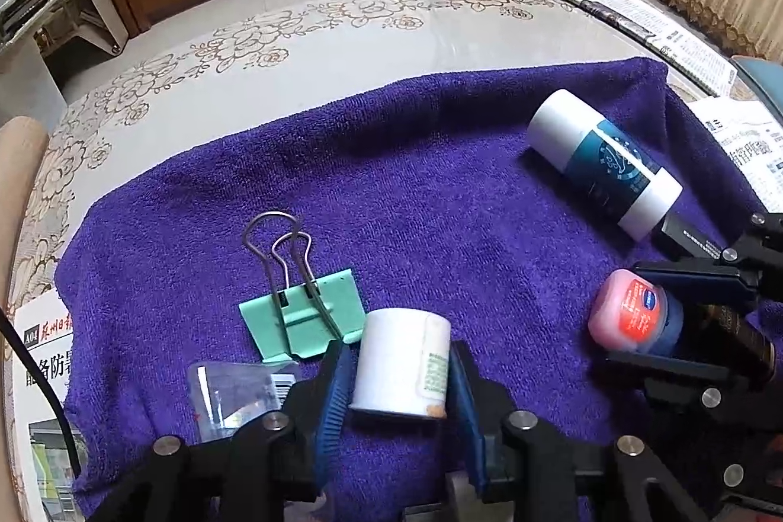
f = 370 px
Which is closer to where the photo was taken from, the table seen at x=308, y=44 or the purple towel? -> the purple towel
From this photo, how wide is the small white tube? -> 26 mm
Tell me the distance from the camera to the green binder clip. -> 119 mm
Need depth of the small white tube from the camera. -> 98 mm
